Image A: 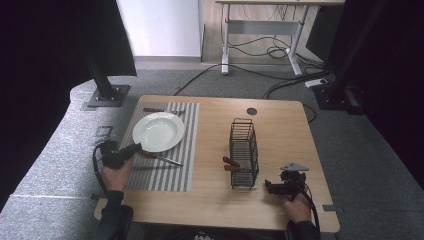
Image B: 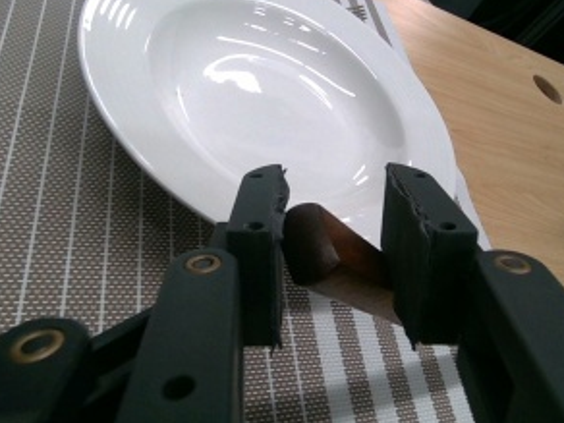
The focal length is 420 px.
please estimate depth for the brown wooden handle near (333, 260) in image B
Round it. About 0.09 meters
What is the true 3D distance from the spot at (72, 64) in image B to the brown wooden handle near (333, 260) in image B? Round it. About 0.19 meters
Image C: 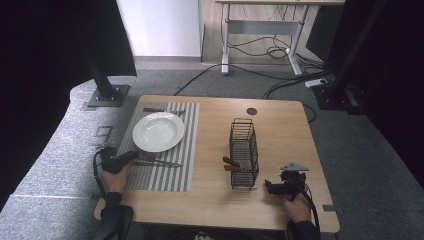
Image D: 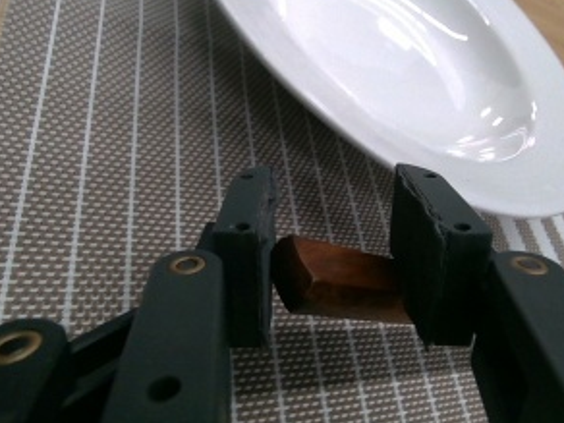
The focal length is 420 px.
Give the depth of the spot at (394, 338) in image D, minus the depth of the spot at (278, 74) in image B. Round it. -0.13 meters
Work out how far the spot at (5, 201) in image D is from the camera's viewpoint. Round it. About 0.10 meters
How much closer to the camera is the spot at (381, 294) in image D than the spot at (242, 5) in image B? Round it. 0.16 meters
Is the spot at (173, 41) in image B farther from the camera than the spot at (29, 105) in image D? Yep
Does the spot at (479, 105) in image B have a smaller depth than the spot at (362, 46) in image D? Nope
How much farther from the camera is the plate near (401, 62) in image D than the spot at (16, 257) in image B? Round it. 0.05 meters
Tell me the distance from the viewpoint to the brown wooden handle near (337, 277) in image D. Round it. About 0.09 meters
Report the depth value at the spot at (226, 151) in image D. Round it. About 0.14 meters
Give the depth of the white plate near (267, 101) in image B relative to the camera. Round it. About 0.25 meters
